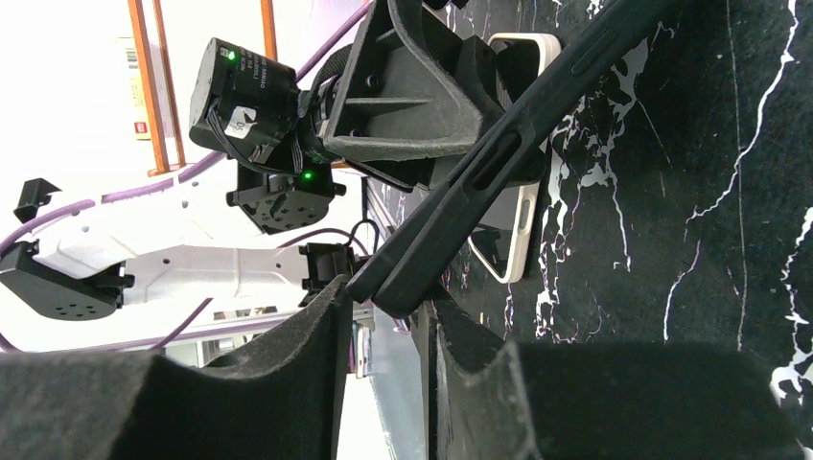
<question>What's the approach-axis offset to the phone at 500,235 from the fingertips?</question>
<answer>Roughly 0.094 m.</answer>
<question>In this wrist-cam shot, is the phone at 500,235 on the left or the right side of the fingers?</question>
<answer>Right.</answer>
